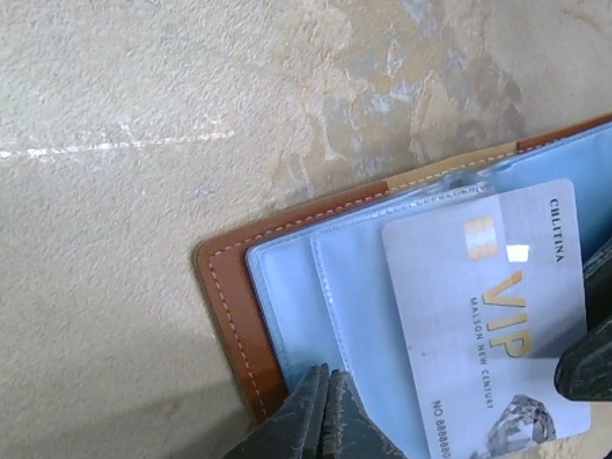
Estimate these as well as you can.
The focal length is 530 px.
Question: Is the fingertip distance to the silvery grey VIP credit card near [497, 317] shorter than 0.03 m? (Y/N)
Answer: N

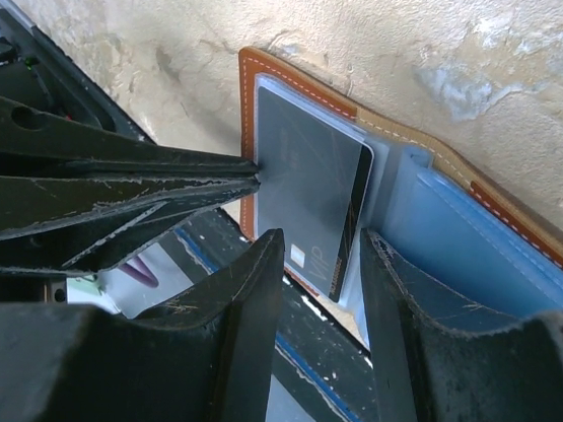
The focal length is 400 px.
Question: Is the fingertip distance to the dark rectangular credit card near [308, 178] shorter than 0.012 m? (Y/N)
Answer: N

